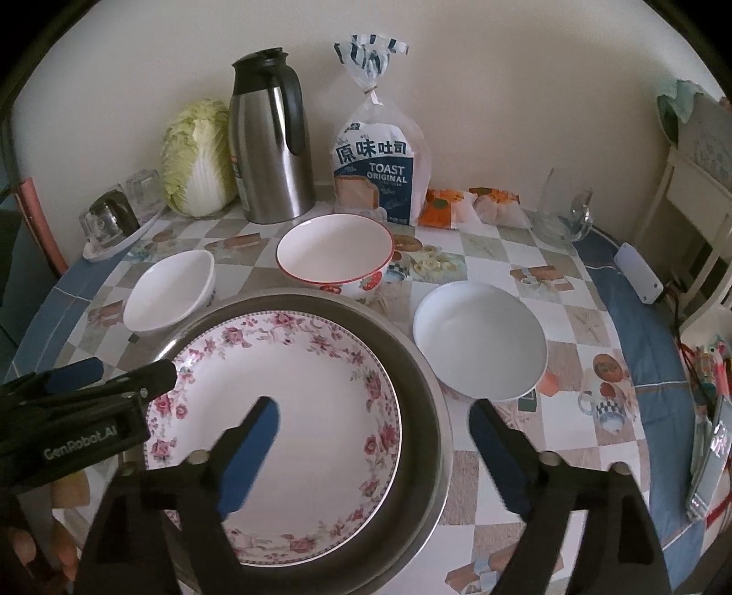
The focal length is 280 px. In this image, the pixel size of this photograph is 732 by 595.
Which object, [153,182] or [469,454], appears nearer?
[469,454]

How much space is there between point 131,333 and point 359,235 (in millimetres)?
316

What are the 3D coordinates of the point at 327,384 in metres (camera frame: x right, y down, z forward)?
(-0.032, 0.045, 0.202)

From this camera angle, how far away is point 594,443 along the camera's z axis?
188 millimetres

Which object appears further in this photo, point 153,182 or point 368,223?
point 153,182

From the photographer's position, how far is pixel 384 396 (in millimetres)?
173

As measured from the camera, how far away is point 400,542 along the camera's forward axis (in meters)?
0.11

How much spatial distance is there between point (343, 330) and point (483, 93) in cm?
45.0

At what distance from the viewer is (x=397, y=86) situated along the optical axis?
338 millimetres

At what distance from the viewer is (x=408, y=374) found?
0.18 meters

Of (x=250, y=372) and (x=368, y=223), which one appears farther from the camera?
(x=368, y=223)

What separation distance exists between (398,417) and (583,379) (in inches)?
8.81

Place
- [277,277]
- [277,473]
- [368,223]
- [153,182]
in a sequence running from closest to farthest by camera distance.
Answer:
[277,473], [368,223], [277,277], [153,182]

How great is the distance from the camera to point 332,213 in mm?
418

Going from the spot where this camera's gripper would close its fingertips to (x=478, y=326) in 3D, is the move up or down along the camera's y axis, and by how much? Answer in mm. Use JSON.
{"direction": "up", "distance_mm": 33}

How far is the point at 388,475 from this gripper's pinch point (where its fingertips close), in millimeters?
48

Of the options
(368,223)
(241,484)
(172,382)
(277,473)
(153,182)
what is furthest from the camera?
(153,182)

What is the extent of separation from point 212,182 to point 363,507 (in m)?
0.48

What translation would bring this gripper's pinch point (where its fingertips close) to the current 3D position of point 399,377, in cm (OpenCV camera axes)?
(1.7, -0.1, 5.1)

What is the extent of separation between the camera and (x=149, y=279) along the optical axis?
0.24 metres

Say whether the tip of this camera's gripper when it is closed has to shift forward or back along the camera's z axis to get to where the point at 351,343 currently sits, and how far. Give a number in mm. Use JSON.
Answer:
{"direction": "forward", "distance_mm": 68}

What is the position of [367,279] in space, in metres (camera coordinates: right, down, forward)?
(-0.003, -0.037, 0.235)

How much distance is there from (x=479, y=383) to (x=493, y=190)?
354 mm

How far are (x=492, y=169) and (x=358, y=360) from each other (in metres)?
0.45

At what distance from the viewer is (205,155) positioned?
1.065ft

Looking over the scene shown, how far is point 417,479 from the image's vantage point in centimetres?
13.9

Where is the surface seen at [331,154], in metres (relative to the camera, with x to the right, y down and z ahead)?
(-0.054, -0.228, 0.328)
